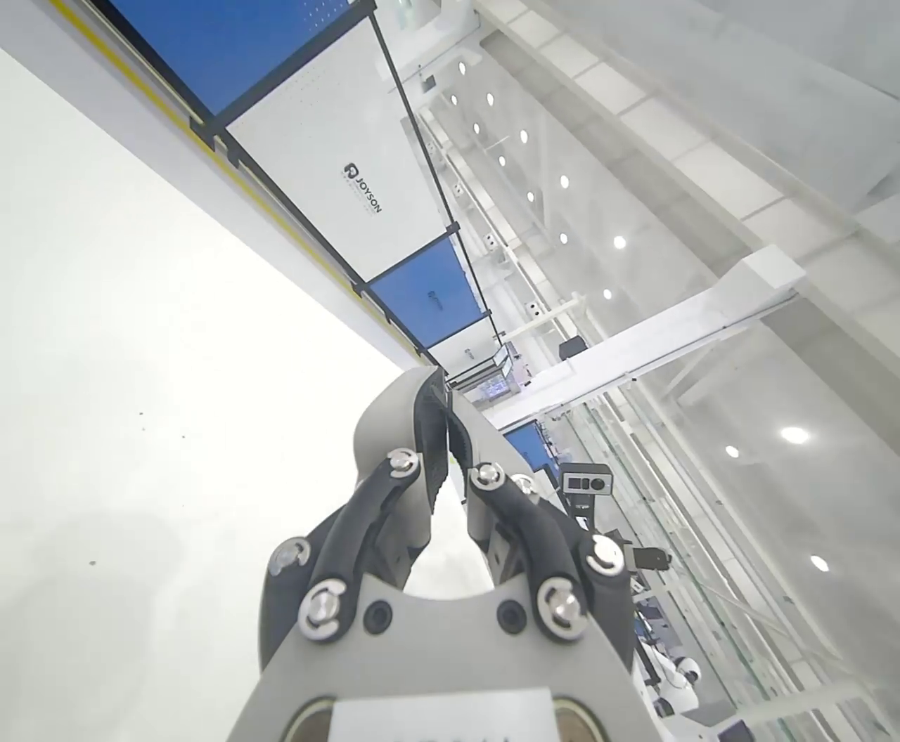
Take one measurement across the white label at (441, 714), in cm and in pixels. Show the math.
Actual size: about 3.4 cm
Edges: (332, 714), (554, 714)
Size in pixels = 554 - 332 = 222 px
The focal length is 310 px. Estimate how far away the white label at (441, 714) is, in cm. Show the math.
Distance = focal length * actual size / size in pixels = 310 * 3.4 / 222 = 4.7 cm
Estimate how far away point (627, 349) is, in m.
3.02
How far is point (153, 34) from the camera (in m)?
1.17
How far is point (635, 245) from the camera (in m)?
3.79
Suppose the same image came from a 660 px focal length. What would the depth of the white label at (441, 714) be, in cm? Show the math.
Distance = focal length * actual size / size in pixels = 660 * 3.4 / 222 = 10.1 cm
